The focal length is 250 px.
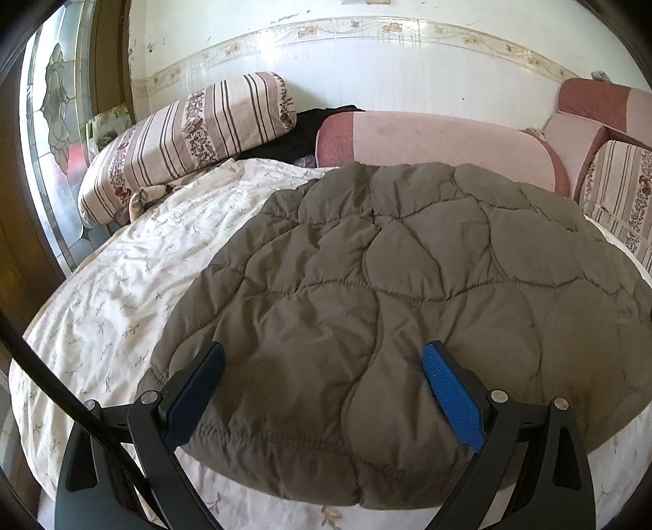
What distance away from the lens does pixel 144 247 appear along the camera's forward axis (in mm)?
418

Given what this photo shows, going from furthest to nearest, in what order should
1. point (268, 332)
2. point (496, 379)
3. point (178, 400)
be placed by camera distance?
1. point (268, 332)
2. point (496, 379)
3. point (178, 400)

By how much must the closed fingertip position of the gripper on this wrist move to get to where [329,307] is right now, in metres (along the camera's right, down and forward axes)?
(0.003, -0.015, 0.010)

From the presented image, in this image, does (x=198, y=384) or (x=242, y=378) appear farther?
(x=242, y=378)

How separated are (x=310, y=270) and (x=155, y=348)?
0.115m

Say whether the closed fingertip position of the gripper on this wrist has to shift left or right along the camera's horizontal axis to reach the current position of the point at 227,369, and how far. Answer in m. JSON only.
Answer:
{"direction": "left", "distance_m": 0.049}

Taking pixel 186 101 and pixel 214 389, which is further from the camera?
pixel 186 101

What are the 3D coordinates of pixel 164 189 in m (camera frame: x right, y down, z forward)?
(-0.456, -0.237, 0.581)

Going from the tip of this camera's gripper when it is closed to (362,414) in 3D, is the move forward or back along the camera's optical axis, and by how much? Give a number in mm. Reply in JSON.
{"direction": "back", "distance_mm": 36}

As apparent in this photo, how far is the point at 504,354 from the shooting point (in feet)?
0.312

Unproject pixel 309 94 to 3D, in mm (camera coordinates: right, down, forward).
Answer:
(-54, -650, 750)

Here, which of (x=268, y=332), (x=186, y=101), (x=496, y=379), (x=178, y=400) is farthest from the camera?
(x=186, y=101)

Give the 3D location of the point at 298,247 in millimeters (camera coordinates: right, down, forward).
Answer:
(-21, -20, 198)

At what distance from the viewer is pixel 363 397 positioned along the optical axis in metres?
0.099

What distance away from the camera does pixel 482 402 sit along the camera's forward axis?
6.2cm

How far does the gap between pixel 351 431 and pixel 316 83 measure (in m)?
0.983

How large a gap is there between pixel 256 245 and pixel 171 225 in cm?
40.2

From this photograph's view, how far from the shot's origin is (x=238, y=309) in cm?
14.8

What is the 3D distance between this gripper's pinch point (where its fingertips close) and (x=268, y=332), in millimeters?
30

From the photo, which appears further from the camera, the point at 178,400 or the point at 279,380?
the point at 279,380

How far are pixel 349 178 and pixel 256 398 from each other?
22.1 centimetres

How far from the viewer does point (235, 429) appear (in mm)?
93

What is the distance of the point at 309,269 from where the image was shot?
172mm

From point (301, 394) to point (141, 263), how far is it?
1.337 feet

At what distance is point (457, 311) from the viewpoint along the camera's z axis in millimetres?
120

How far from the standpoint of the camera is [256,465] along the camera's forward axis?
3.32 inches

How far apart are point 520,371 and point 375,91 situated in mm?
935
